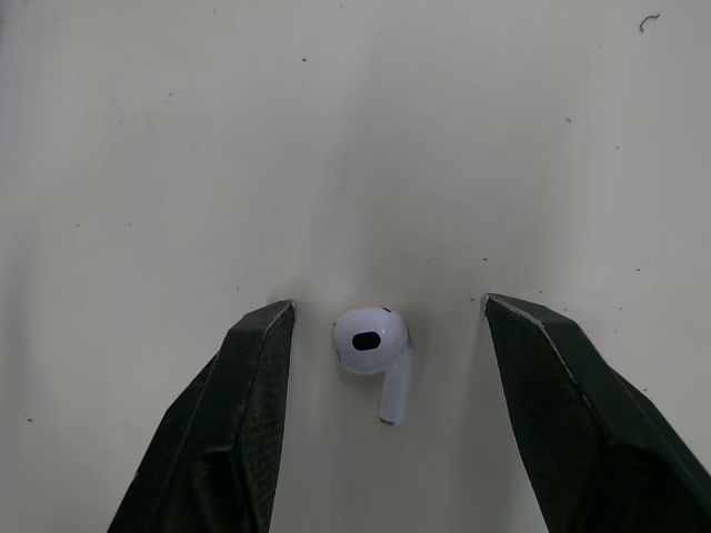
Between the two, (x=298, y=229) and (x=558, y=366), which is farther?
(x=298, y=229)

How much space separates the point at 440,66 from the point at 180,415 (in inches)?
3.57

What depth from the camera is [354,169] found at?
0.10 metres

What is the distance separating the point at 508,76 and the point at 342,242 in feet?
0.18

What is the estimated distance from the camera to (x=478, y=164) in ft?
0.34

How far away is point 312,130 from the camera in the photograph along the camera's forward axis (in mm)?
104

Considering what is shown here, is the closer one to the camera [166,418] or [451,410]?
[166,418]

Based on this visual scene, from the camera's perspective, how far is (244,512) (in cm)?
6.5

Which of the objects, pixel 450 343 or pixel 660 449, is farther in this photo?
pixel 450 343

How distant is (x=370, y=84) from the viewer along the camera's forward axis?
0.10m

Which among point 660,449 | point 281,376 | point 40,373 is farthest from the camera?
point 40,373

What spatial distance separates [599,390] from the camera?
6.4 cm

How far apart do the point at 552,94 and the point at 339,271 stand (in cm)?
6.5

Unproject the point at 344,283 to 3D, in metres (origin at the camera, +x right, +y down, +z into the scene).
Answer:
(-0.003, 0.004, 0.106)

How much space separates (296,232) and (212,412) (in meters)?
0.05

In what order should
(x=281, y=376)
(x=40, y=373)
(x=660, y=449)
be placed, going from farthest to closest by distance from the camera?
(x=40, y=373)
(x=281, y=376)
(x=660, y=449)

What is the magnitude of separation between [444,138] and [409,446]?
0.07m

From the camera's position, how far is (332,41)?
10.2cm

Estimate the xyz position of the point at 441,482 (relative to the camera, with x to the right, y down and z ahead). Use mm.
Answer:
(21, 53, 107)

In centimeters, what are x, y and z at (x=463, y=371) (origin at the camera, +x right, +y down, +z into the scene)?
(2.6, 2.5, 10.6)

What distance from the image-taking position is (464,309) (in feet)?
0.34

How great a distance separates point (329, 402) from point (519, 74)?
0.295 feet

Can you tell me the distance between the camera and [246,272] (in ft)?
0.35
